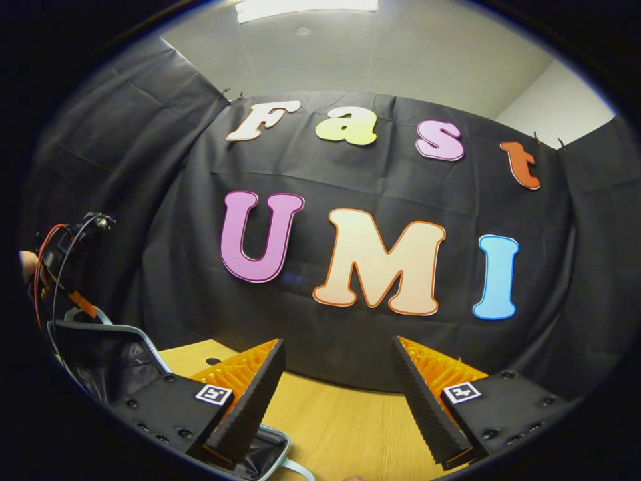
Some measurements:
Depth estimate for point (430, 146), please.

~25.9 in.

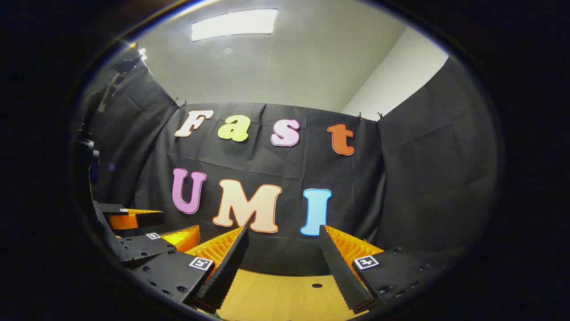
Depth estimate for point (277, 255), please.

~24.1 in.

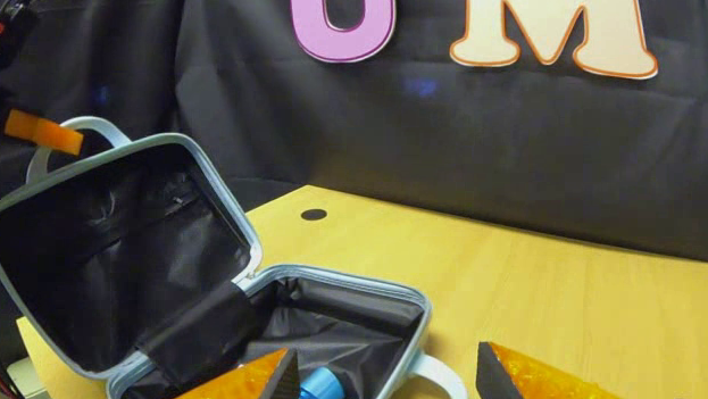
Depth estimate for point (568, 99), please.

~20.3 in.

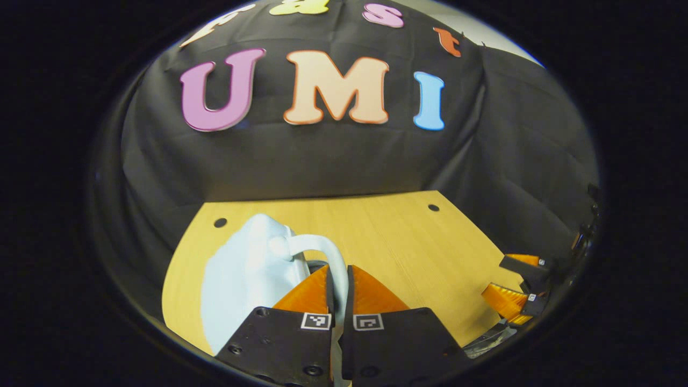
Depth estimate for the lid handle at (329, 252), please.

~5.3 in.

